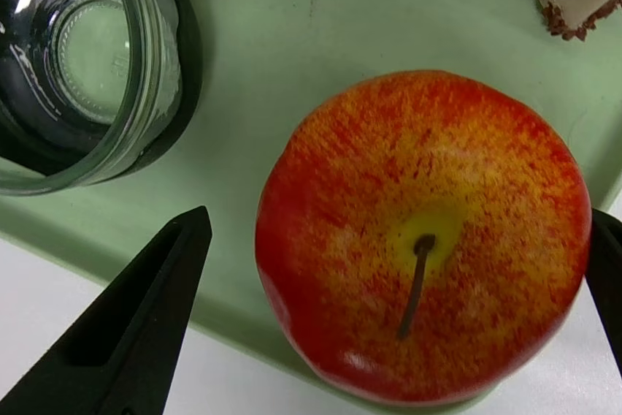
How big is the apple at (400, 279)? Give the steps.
Actual span ≈ 7.1 cm
Edges: (344, 389), (496, 91)
Span in pixels = √((496 - 344)² + (389 - 91)²) = 335 px
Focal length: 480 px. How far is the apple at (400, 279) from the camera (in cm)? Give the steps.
Depth = focal length × actual span / span in pixels = 480 × 7.1 / 335 = 10.2 cm
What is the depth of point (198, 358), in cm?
18.1
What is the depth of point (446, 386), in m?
0.101
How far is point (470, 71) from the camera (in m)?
0.150
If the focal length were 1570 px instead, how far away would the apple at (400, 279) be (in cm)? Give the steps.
Depth = focal length × actual span / span in pixels = 1570 × 7.1 / 335 = 33.3 cm
